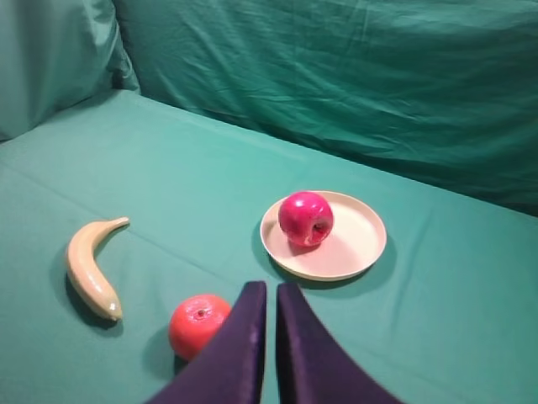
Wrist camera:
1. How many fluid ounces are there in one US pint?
16 fluid ounces.
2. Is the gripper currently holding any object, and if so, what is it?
The gripper does not appear to be holding anything.
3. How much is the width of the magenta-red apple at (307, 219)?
~7.6 cm
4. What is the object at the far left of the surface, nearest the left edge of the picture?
A banana.
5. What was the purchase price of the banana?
The photo cannot show that.
